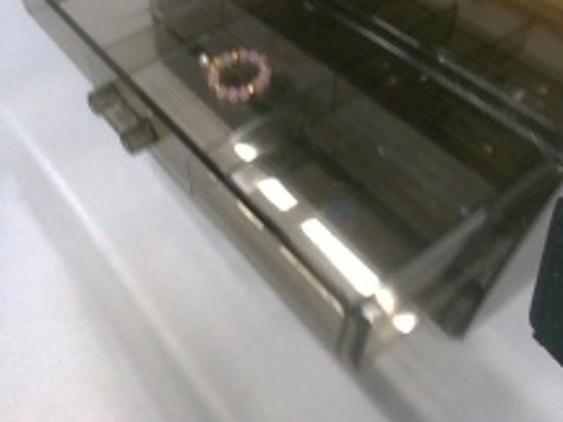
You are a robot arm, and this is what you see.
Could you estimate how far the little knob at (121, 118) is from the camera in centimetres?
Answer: Roughly 19.7 centimeters.
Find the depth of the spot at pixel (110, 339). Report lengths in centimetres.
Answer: Roughly 23.3 centimeters.
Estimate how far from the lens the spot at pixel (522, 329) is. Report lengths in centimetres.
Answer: Roughly 25.0 centimeters.
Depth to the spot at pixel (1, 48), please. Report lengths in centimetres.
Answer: Roughly 35.3 centimeters.
